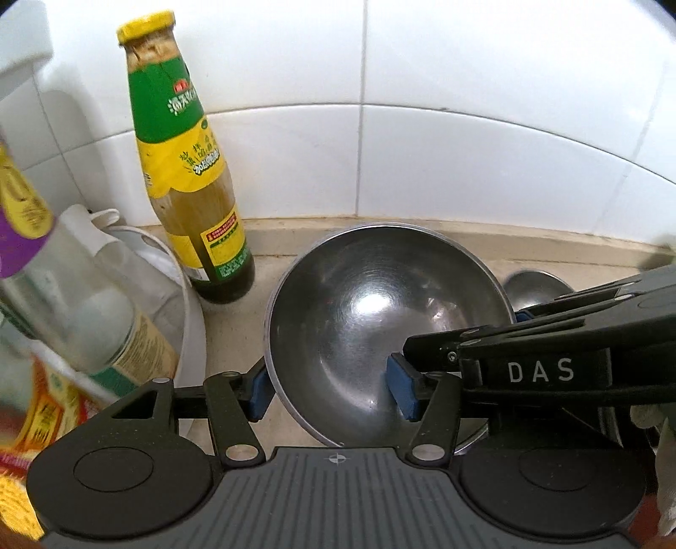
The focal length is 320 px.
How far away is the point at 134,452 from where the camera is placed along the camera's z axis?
0.052m

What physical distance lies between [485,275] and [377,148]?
168 mm

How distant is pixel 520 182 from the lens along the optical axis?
27.2cm

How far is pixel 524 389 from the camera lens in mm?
69

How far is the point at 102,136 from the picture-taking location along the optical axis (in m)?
0.226

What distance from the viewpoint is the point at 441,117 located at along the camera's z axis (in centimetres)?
22.9

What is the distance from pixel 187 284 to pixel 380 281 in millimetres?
175

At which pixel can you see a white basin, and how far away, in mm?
(189, 321), 229 mm

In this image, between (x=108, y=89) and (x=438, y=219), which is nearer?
(x=108, y=89)

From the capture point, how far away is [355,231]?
0.154m

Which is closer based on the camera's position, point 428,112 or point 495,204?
point 428,112

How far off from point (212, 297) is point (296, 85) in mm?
210

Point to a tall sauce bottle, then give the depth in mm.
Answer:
(186,178), 189 mm

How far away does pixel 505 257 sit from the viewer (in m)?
0.338

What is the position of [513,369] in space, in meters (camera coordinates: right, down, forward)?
(0.047, 0.023, 0.072)

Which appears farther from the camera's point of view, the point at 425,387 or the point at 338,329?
the point at 338,329

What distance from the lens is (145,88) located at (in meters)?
0.139

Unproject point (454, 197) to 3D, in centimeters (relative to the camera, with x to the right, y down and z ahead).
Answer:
(12.0, -8.9, 29.5)

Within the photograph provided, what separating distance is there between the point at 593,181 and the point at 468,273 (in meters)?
0.275

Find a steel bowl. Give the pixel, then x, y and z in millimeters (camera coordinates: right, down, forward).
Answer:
[380,321], at (24, 20, 169)
